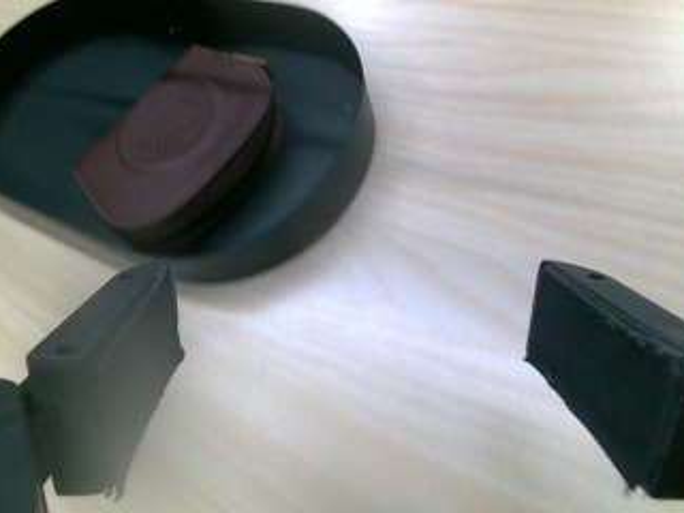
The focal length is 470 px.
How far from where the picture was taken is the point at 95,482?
68mm

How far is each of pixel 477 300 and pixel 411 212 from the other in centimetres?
4.8

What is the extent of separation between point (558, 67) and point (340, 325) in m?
0.16

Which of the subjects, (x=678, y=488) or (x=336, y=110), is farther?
(x=336, y=110)

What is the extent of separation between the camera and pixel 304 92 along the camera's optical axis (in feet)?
0.82

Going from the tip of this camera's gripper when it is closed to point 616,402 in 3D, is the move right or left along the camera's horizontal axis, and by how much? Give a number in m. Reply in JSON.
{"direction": "right", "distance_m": 0.043}

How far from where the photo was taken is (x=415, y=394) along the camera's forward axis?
0.570ft

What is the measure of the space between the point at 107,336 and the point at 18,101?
34.6 centimetres

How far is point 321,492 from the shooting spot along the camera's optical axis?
0.547 feet

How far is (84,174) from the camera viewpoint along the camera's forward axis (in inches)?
9.02

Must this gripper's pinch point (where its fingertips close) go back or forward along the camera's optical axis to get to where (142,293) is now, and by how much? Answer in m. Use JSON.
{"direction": "back", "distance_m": 0.031}

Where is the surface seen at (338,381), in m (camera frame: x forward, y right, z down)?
(0.182, -0.002, 0.049)

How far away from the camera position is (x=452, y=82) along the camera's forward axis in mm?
232

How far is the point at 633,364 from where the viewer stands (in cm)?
7.4

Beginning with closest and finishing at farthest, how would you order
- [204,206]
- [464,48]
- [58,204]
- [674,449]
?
[674,449], [204,206], [464,48], [58,204]

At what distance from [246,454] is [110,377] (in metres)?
0.13

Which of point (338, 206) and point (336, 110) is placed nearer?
point (338, 206)

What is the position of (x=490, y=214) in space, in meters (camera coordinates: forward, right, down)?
(0.197, 0.061, -0.017)

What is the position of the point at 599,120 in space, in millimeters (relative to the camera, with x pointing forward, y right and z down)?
(204, 109, -58)

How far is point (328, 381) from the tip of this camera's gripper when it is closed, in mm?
83

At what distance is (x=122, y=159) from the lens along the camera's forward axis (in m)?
0.23

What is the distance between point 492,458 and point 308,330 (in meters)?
0.08

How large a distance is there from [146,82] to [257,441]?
234mm

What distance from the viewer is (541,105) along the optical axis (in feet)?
0.70

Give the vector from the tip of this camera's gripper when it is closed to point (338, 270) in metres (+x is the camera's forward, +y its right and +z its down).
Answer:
(0.090, -0.003, 0.000)

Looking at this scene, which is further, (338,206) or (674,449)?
(338,206)

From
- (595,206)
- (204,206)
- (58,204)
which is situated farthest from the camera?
(58,204)
